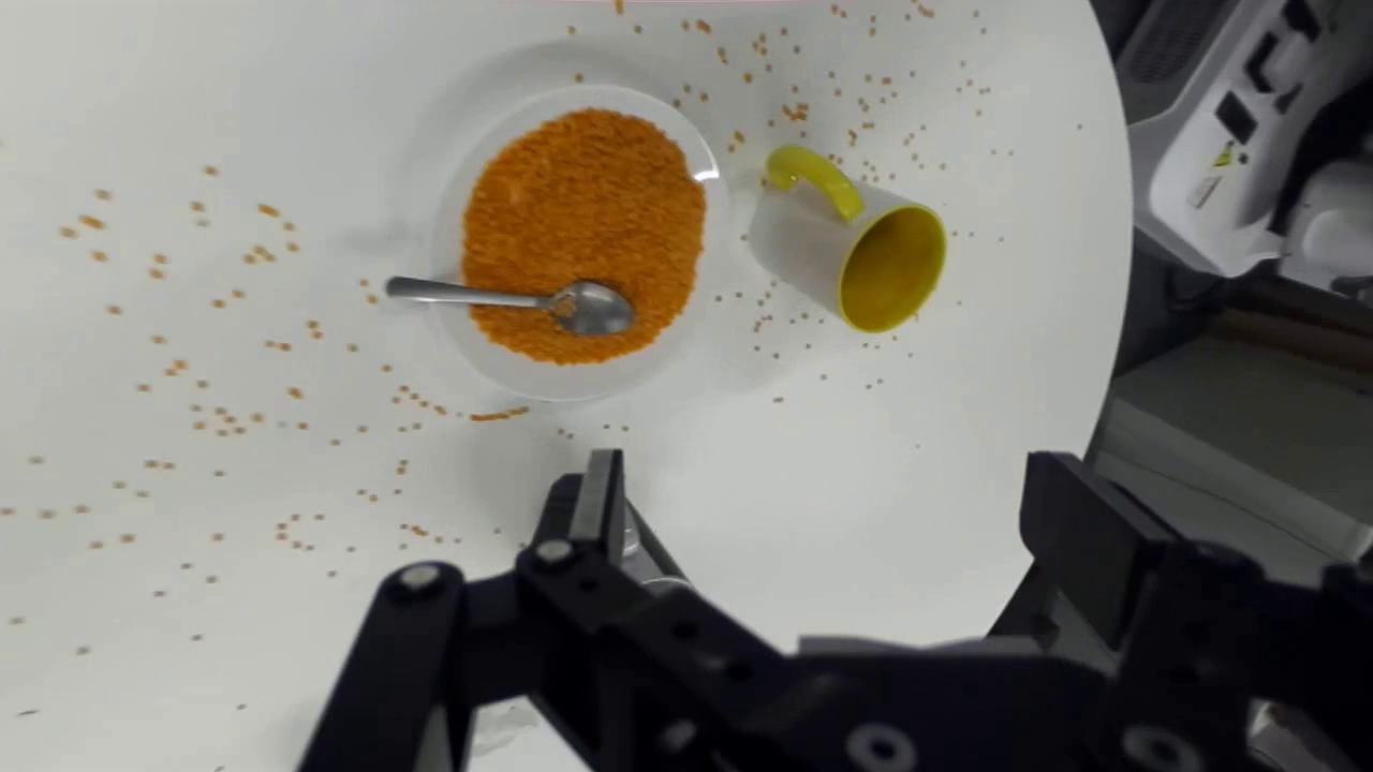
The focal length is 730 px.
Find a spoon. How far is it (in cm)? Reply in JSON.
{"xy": [588, 307], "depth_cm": 44.2}
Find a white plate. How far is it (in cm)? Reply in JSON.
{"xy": [545, 382], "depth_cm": 45.3}
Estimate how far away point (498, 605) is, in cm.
11.0
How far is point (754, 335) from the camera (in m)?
0.533
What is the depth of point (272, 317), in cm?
37.4
